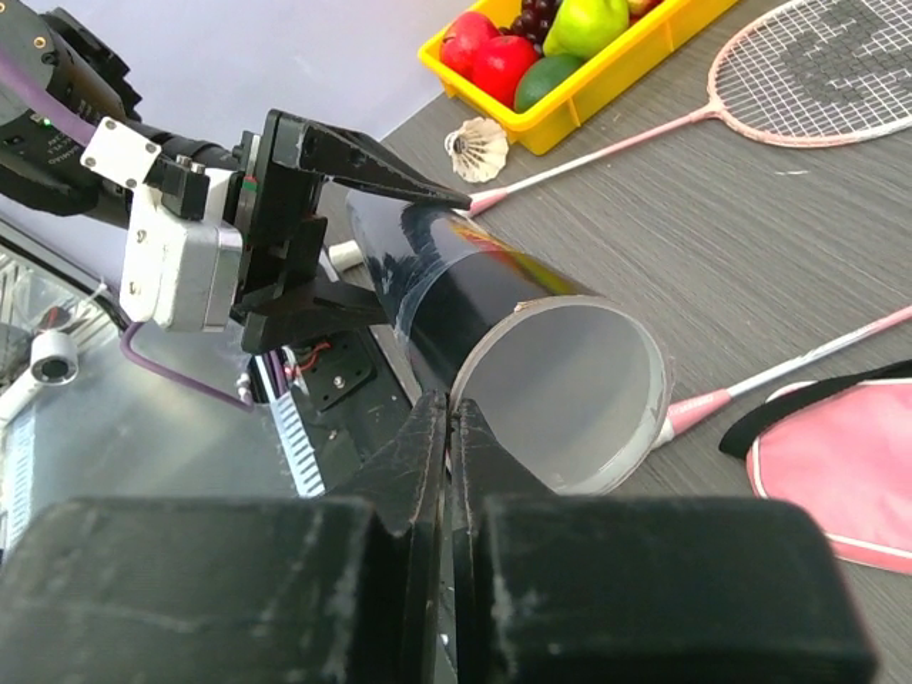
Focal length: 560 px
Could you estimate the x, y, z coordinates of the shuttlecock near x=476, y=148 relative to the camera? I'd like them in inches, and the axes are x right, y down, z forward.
(0.8, -8.3, 23.9)
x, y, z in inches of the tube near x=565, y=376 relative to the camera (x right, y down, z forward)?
(1.3, 0.4, 6.9)
